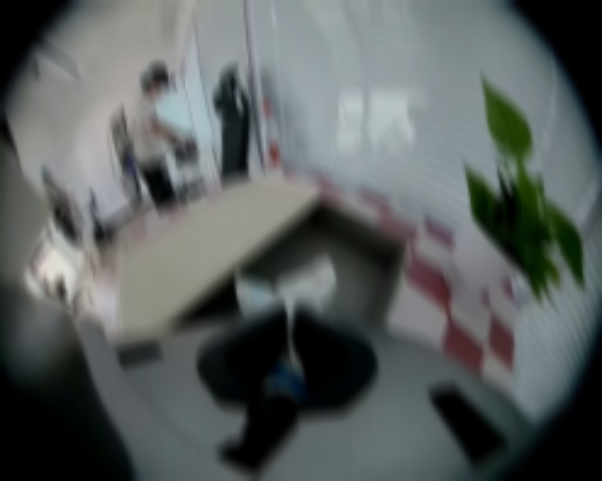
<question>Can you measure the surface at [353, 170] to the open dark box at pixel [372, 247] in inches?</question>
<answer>12.3</answer>
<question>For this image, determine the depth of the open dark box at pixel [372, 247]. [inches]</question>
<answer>7.0</answer>
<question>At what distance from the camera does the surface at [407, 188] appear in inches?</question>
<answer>11.2</answer>
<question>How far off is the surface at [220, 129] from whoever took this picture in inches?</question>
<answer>40.5</answer>
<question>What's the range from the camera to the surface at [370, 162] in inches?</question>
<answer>13.1</answer>
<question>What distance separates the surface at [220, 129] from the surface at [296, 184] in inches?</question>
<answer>56.2</answer>
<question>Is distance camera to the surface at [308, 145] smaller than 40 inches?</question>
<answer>yes</answer>
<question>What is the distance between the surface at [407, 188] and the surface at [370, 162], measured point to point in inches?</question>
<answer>4.7</answer>
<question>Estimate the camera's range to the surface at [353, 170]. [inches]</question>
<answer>15.1</answer>
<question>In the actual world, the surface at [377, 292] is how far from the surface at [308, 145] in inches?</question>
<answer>20.4</answer>
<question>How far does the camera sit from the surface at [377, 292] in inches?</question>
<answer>6.0</answer>
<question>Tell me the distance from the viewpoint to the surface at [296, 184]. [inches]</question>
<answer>8.1</answer>
